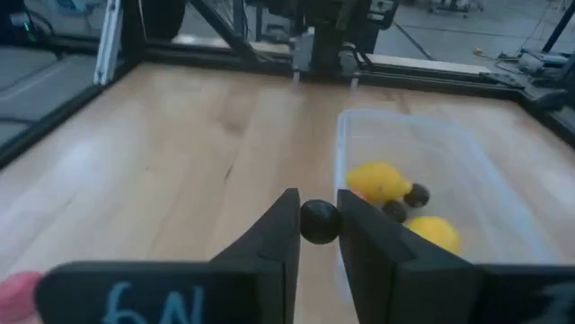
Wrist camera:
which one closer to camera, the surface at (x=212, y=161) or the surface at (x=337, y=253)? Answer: The surface at (x=337, y=253).
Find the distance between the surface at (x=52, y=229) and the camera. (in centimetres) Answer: Approximately 25.8cm.
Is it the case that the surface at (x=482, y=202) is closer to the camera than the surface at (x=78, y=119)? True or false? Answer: True.
